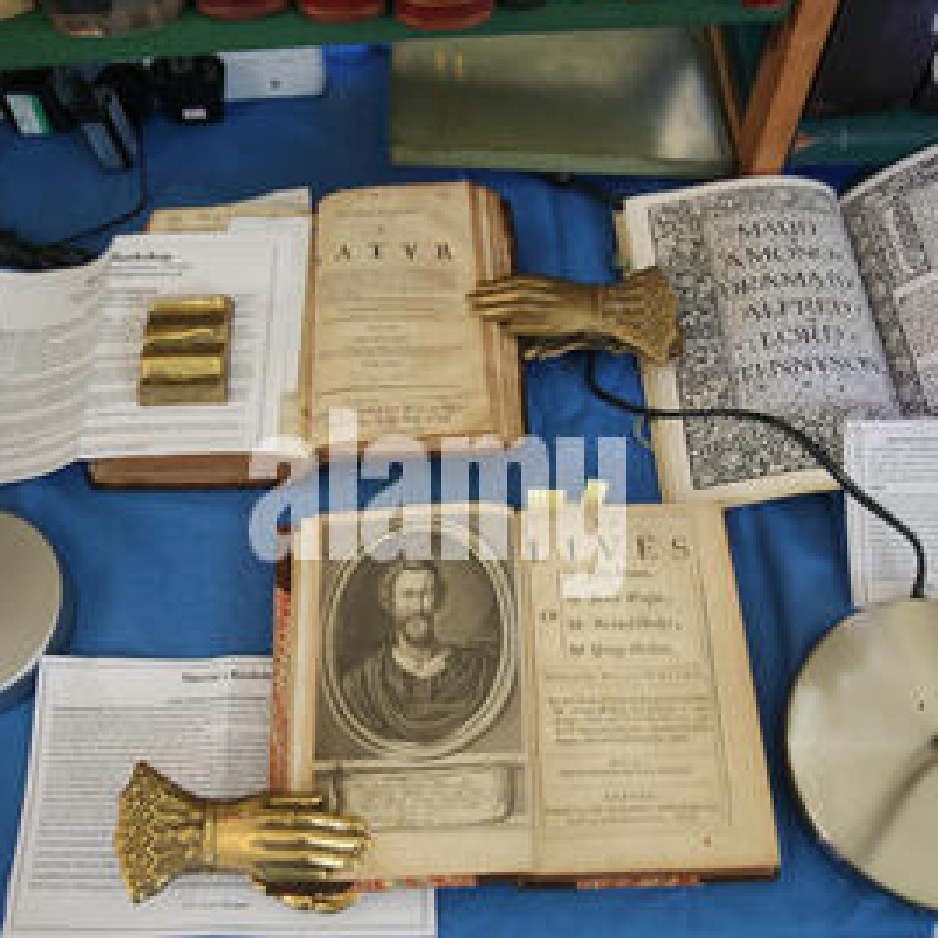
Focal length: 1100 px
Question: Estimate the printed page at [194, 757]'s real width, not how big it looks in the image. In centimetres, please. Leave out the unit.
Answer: 21.5

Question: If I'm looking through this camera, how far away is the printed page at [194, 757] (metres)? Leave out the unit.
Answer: 0.524

